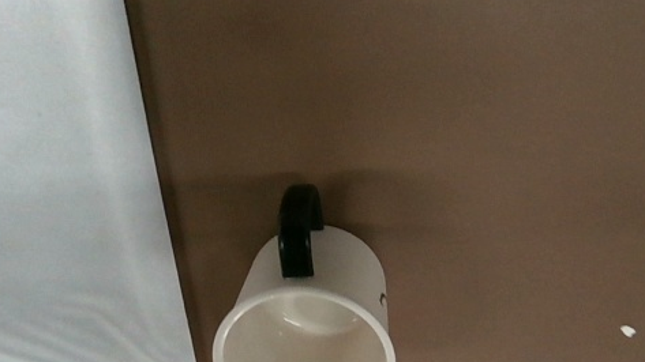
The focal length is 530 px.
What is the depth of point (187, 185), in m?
0.33
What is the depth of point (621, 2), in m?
0.27
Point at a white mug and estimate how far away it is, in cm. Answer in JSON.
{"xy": [302, 346], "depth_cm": 36.9}
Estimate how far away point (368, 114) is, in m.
0.30
